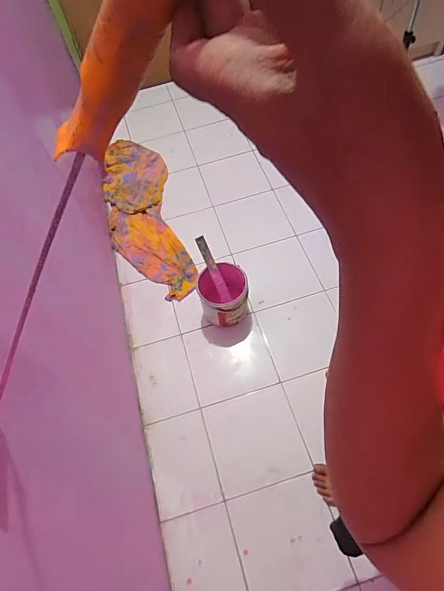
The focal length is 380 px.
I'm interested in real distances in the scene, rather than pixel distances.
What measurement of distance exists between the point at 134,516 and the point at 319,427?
24.12 inches

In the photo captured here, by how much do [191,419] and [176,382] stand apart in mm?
141

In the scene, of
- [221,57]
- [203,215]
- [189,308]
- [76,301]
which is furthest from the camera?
[203,215]

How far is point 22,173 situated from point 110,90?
879 mm

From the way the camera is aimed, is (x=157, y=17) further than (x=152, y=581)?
No

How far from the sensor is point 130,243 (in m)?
1.724

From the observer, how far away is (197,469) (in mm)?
1212

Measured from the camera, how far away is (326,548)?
108.6 centimetres

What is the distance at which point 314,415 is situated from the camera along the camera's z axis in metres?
1.257

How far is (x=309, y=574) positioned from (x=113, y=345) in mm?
915

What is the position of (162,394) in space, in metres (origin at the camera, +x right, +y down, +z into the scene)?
(-0.211, 0.348, 1.335)

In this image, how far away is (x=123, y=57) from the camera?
6.94 inches

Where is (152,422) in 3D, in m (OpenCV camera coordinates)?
(-0.235, 0.427, 1.279)

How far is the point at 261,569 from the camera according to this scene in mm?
1080

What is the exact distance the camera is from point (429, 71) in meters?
2.088

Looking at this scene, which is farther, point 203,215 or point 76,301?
point 203,215

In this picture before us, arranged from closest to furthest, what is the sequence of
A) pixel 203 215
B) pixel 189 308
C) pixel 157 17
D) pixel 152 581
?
1. pixel 157 17
2. pixel 152 581
3. pixel 189 308
4. pixel 203 215

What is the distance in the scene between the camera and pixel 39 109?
1437 mm

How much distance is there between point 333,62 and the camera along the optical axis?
4.11 inches

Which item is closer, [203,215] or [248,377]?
[248,377]

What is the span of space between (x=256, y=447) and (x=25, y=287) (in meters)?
0.859

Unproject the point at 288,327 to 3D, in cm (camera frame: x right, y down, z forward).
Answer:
(25.2, 12.5, 146.0)

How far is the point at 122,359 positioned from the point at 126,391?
0.433 ft
